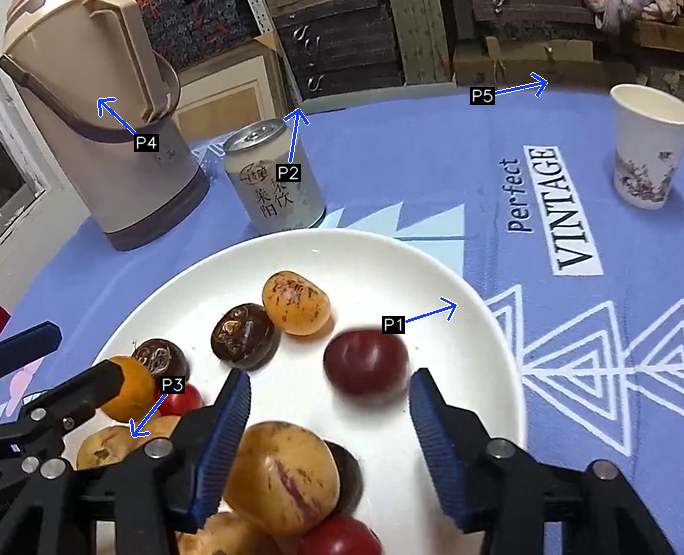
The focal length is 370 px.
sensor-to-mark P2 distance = 1288mm
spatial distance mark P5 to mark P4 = 1157mm
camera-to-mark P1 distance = 180mm
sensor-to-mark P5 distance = 910mm
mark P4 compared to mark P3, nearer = mark P3
